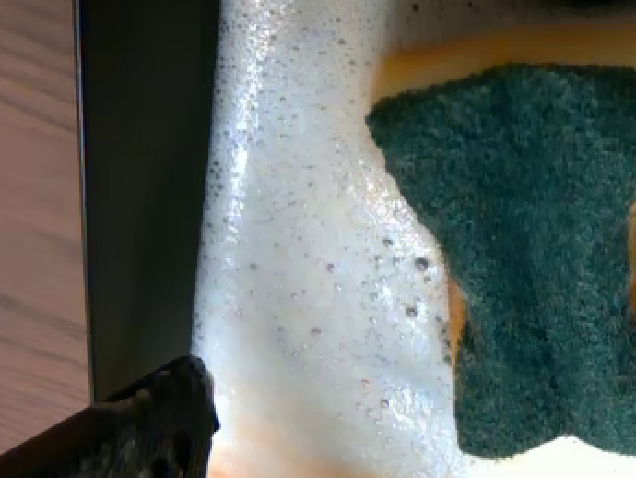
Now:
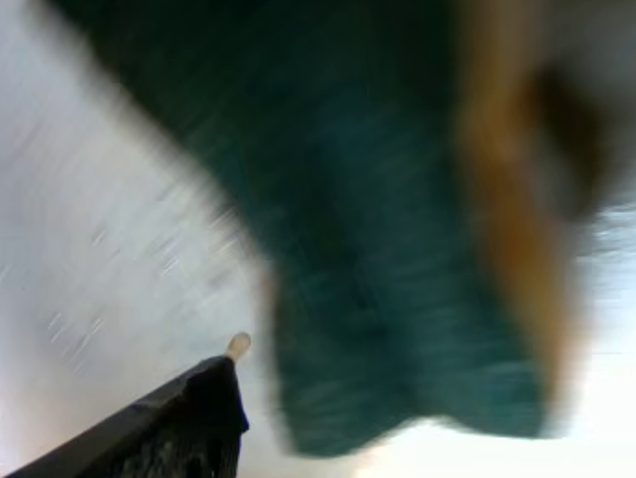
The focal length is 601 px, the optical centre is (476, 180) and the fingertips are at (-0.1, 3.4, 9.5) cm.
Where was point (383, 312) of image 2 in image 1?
[550, 344]
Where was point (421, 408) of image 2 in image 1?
[573, 426]
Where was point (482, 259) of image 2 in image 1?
[631, 309]
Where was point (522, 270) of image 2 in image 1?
out of view
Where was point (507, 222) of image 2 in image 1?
out of view
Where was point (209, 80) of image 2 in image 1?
[460, 176]
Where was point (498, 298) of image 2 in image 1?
out of view
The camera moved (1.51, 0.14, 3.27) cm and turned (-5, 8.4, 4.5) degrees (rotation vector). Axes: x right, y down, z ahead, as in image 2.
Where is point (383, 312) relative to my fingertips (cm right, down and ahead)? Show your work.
Match in image 1: (550, 344)
Lens distortion: small
With the camera's turn undone = (550, 344) rotated by (5, -8.4, -4.5) degrees = (471, 285)
Shift in x = 471 - 383 = 88 px
Pixels from centre = 471 - 476 = -5 px
Depth = (focal length · move right - pixels from centre · move ahead) / shift = (601 · 1.51 - (-5) · 3.27) / 88 = (907.51 - (-16.35)) / 88 = 923.86 / 88 = 10.5 cm
Right of the camera = (x - centre x) · depth / focal length = (383 - 476) · 10.5 / 601 = -1.6 cm
Down from the camera = (y - centre y) · depth / focal length = (312 - 180) · 10.5 / 601 = 2.3 cm
From the fingertips = (right, down, depth) - fingertips = (-1.6, 2.3, 10.5) - (-0.1, 3.4, 9.5) = (-1.5, -1.1, 1.0) cm
Would the fingertips close on that exact spot? maybe
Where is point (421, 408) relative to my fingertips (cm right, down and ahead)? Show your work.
Match in image 1: (573, 426)
Lens distortion: small
With the camera's turn undone = (573, 426) rotated by (5, -8.4, -4.5) degrees = (499, 359)
Shift in x = 499 - 421 = 78 px
Pixels from centre = 499 - 476 = 23 px
Depth = (focal length · move right - pixels from centre · move ahead) / shift = (601 · 1.51 - 23 · 3.27) / 78 = (907.51 - 75.21) / 78 = 832.3 / 78 = 10.7 cm
Right of the camera = (x - centre x) · depth / focal length = (421 - 476) · 10.7 / 601 = -1.0 cm
Down from the camera = (y - centre y) · depth / focal length = (408 - 180) · 10.7 / 601 = 4.1 cm
From the fingertips = (right, down, depth) - fingertips = (-1.0, 4.1, 10.7) - (-0.1, 3.4, 9.5) = (-0.9, 0.7, 1.2) cm
Would the fingertips close on that exact spot? maybe
